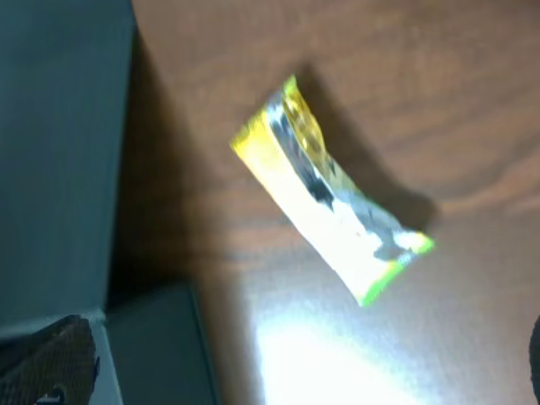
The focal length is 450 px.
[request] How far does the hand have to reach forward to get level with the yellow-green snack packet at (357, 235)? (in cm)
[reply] 12.0
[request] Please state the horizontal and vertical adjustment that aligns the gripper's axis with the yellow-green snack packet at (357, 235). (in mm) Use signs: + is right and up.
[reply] (+25, -44)
